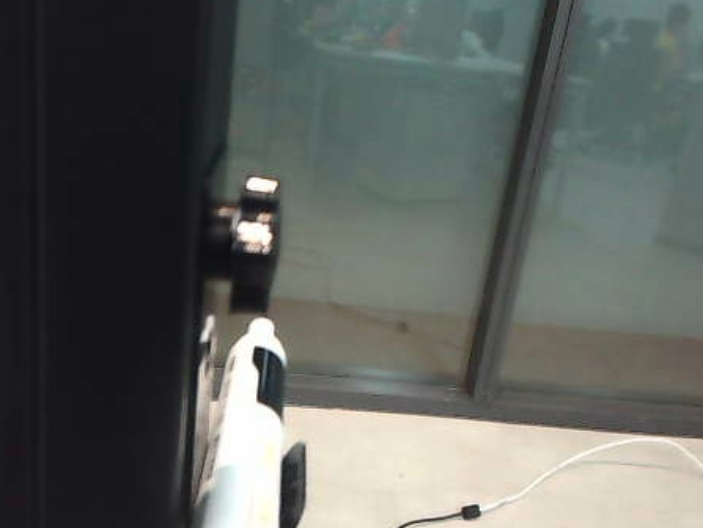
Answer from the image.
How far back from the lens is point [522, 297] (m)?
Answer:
1.71 m, roughly.
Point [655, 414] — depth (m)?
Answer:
It's 1.84 m away.
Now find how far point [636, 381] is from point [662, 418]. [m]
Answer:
They're about 0.13 m apart.
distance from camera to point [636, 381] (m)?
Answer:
The camera is 1.82 m from point [636, 381].
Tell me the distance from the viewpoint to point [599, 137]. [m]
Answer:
Around 1.57 m.
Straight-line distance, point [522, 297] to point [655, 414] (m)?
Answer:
~0.50 m
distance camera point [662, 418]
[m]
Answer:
The camera is 1.85 m from point [662, 418].
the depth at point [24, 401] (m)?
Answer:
0.11 m, roughly.
